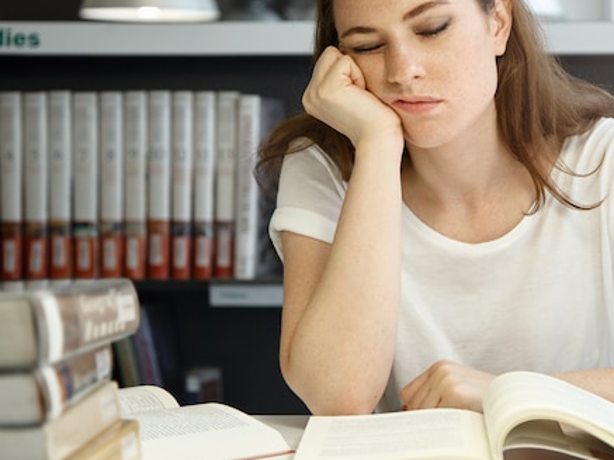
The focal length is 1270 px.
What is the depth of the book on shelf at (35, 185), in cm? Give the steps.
Opposite edges: (37, 92), (35, 279)
Physical span ~ 37.2 cm
Span in the image = sqrt((37 - 35)**2 + (279 - 92)**2) = 187 px
Distance = focal length * physical span / span in the image = 1270 * 37.2 / 187 = 252.6 cm
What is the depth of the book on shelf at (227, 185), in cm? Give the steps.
Opposite edges: (227, 91), (223, 279)
Physical span ~ 37.4 cm
Span in the image = sqrt((227 - 223)**2 + (279 - 91)**2) = 188 px
Distance = focal length * physical span / span in the image = 1270 * 37.4 / 188 = 252.6 cm
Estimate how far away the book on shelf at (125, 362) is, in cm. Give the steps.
Opposite edges: (122, 338), (131, 386)
Physical span ~ 10.1 cm
Span in the image = sqrt((131 - 122)**2 + (386 - 338)**2) = 49 px
Distance = focal length * physical span / span in the image = 1270 * 10.1 / 49 = 261.8 cm
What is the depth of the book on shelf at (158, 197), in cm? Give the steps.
Opposite edges: (159, 91), (158, 279)
Physical span ~ 37.4 cm
Span in the image = sqrt((159 - 158)**2 + (279 - 91)**2) = 188 px
Distance = focal length * physical span / span in the image = 1270 * 37.4 / 188 = 252.6 cm
